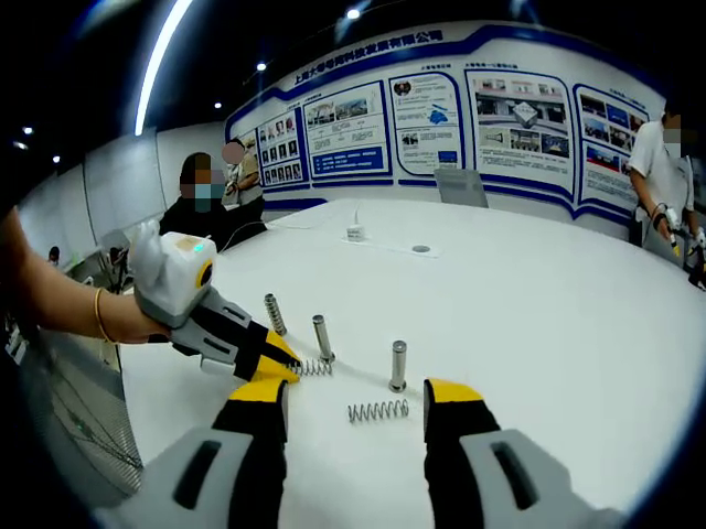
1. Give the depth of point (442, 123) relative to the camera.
1.70 metres
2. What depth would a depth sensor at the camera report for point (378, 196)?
2.51 metres
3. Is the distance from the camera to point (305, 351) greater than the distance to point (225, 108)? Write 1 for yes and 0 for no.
0
